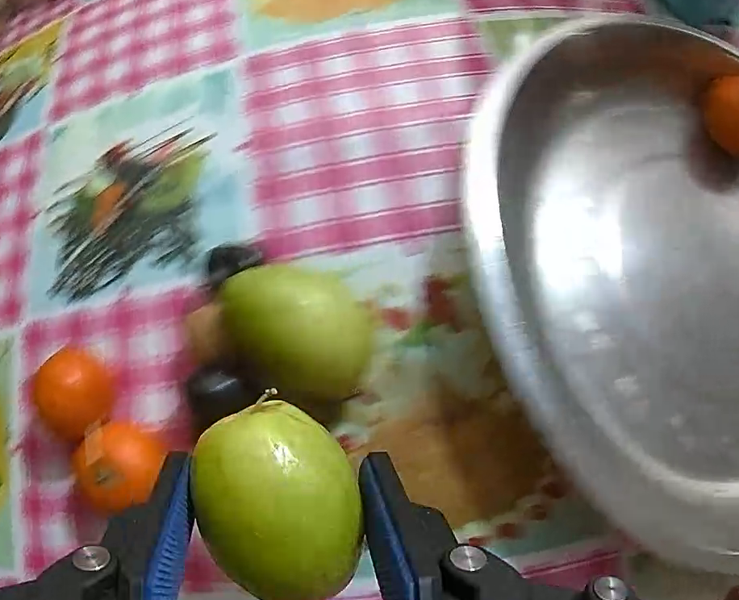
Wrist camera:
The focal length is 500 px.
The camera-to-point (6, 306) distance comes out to 7.9 inches.
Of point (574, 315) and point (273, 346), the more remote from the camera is point (574, 315).
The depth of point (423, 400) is 6.8 inches.
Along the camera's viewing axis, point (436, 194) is 7.8 inches out.
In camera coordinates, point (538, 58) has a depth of 7.0 inches.
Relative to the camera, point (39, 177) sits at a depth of 8.8 inches.
